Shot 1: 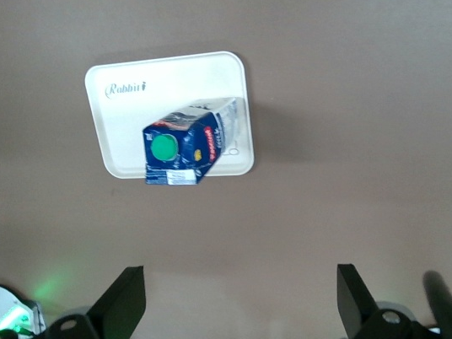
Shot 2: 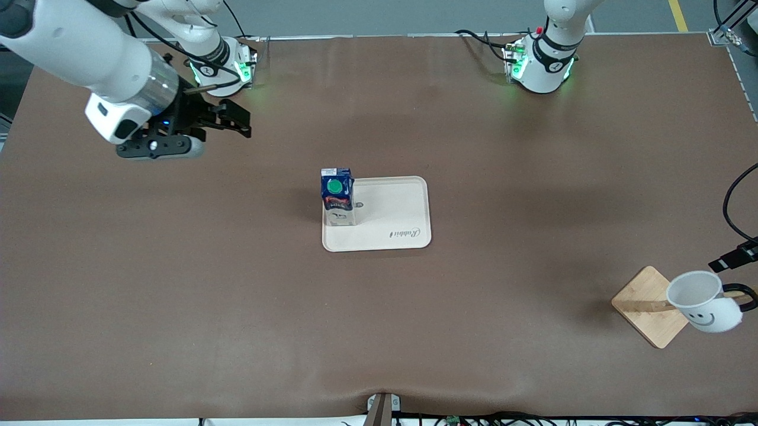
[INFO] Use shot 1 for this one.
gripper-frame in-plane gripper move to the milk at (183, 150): 3.2 inches to the left, then 1.3 inches up
